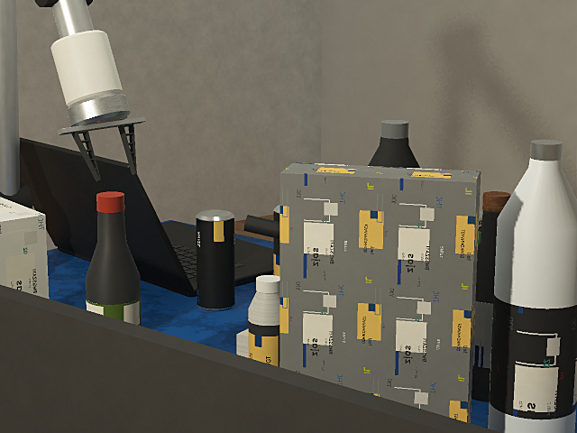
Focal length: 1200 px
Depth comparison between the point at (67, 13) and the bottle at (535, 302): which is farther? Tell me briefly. The point at (67, 13).
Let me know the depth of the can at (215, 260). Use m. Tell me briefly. The can at (215, 260) sits about 1.63 meters away.
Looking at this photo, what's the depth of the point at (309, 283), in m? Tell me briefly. The camera is 1.17 meters from the point at (309, 283).
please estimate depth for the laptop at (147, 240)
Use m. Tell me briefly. Depth: 1.70 meters.
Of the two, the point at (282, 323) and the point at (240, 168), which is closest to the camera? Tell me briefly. The point at (282, 323) is nearer.
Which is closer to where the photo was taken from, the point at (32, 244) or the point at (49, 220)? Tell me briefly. That's the point at (32, 244).
